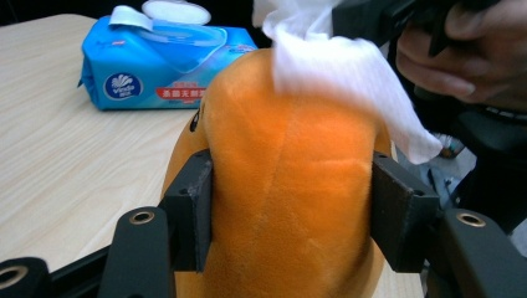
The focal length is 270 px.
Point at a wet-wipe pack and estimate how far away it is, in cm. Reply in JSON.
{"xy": [154, 58], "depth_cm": 27.2}
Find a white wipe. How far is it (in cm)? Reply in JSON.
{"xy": [339, 65], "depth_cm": 8.3}
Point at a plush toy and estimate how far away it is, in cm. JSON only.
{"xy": [291, 143], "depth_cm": 7.9}
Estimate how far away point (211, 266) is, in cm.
8.2
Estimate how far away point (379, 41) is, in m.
0.110
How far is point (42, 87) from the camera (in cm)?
30.6
